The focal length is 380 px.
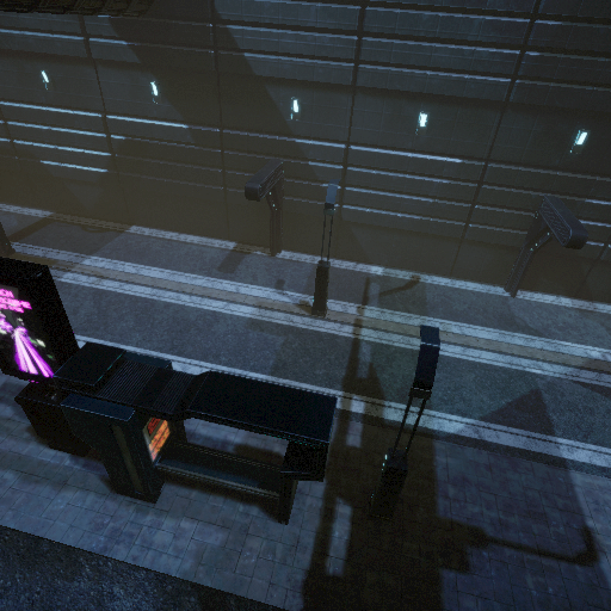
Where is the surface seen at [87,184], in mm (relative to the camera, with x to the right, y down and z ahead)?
(-12044, -6770, 21069)

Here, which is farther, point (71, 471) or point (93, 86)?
point (93, 86)

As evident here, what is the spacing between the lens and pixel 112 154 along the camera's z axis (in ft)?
64.1

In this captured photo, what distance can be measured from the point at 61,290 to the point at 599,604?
20377 millimetres

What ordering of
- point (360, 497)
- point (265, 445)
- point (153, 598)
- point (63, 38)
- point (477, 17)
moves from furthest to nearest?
point (63, 38) > point (477, 17) > point (265, 445) > point (360, 497) > point (153, 598)

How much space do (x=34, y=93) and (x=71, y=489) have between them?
740 inches

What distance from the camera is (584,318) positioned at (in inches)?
680

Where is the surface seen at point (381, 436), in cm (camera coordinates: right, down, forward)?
(236, 399, 1205)

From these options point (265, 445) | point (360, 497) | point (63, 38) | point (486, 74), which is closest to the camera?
point (360, 497)

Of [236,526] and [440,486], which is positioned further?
[440,486]

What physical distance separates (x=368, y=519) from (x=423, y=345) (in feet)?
18.3

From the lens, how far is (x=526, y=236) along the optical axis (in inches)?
665

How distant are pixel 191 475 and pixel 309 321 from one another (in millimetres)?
7788

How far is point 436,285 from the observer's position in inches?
737

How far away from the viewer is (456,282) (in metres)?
19.1

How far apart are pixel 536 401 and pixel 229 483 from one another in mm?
10622

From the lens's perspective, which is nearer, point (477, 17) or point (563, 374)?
point (477, 17)

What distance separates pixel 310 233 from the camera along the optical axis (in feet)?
64.7

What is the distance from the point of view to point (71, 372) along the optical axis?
8.44 metres

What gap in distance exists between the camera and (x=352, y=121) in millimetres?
15966

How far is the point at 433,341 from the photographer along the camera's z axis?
281 inches

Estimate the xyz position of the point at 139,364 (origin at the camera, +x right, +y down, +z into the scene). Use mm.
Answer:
(-3890, 1353, 9187)

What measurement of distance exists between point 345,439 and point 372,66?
13.9 m
